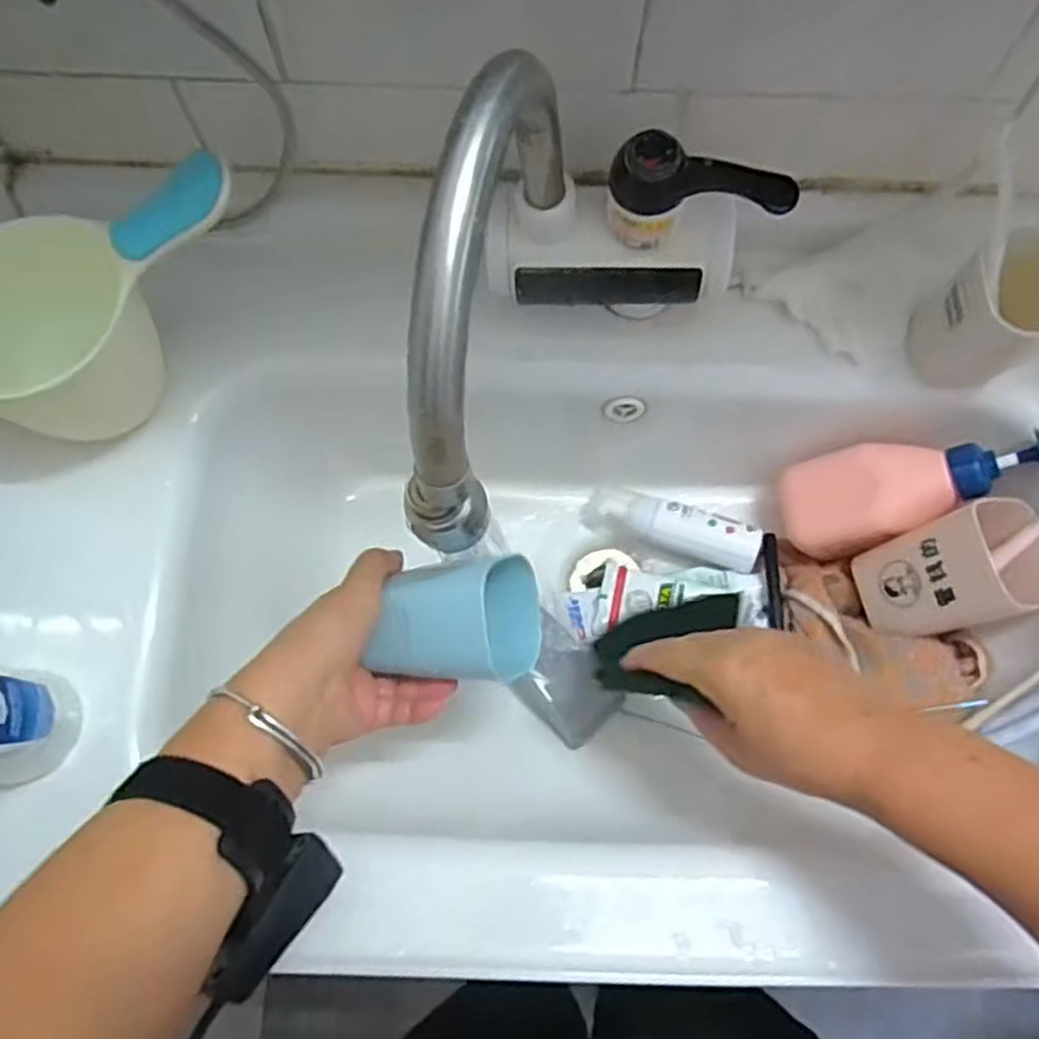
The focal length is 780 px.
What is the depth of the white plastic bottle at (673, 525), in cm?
59.6
